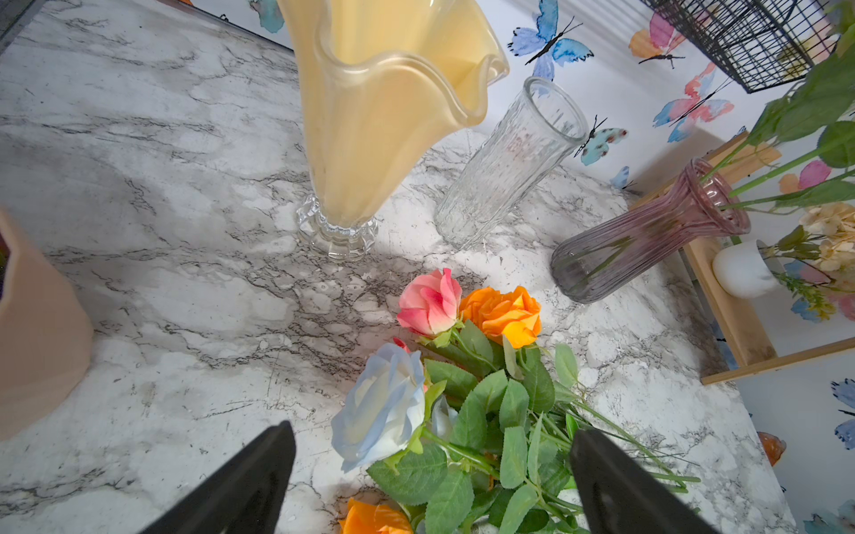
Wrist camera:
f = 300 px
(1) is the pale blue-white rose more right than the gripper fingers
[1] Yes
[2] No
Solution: 2
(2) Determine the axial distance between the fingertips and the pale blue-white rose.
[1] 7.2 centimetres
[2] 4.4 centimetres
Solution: 1
